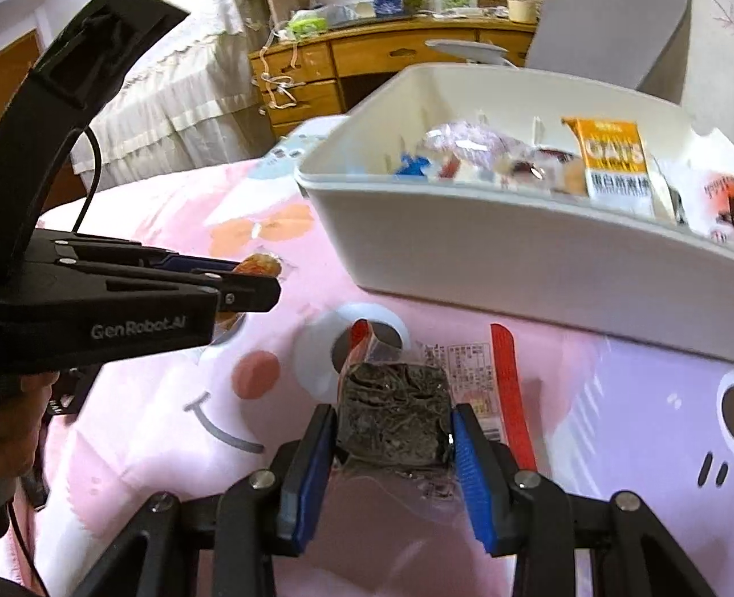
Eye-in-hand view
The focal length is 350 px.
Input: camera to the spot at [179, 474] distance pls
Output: 6.6 inches
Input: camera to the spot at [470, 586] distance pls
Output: 4.2 inches
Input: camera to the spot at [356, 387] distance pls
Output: 4.6 inches
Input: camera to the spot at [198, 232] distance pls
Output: 13.2 inches
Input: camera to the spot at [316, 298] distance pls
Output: 9.2 inches
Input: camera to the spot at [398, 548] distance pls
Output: 5.0 inches
